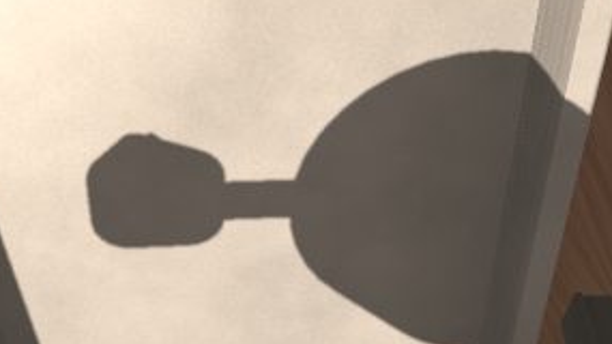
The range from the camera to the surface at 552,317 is 21.7 centimetres.
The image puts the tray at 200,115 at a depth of 16.5 centimetres.
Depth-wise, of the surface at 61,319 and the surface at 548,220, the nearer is the surface at 548,220.
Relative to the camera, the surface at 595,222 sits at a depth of 19.8 centimetres.
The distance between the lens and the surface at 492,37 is 16.2 centimetres.
